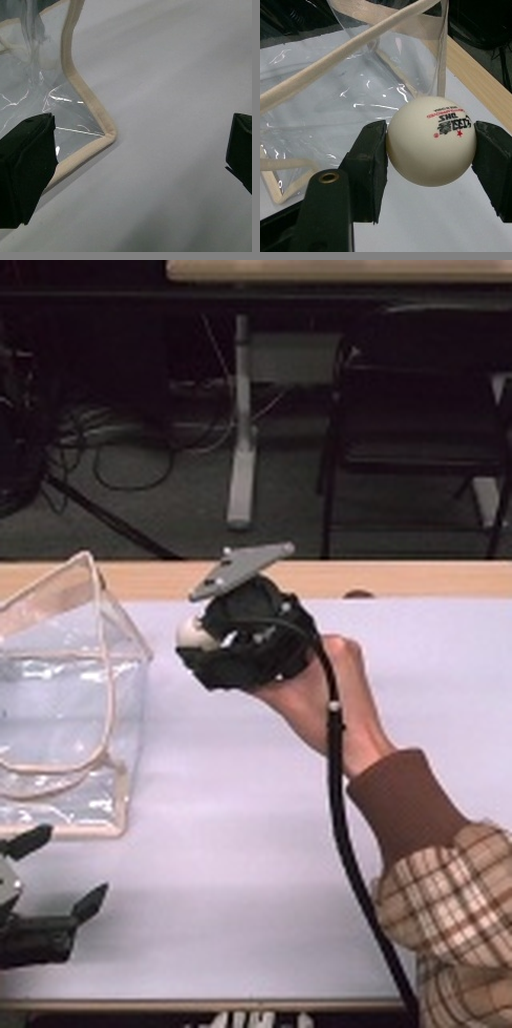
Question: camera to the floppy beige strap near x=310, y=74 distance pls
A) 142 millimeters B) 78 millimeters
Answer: A

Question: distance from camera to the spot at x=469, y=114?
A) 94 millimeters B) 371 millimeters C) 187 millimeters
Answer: B

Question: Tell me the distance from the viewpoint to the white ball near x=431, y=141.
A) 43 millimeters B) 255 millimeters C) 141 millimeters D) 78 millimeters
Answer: D

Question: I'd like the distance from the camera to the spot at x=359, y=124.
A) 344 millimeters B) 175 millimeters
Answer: A

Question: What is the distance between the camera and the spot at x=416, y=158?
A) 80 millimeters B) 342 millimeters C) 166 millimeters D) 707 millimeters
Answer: A

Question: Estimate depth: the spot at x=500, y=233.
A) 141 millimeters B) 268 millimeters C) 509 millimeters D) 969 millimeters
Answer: B

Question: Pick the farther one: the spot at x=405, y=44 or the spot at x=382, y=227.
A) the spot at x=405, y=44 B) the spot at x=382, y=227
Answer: A

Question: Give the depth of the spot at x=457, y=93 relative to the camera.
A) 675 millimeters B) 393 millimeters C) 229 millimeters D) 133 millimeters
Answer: B

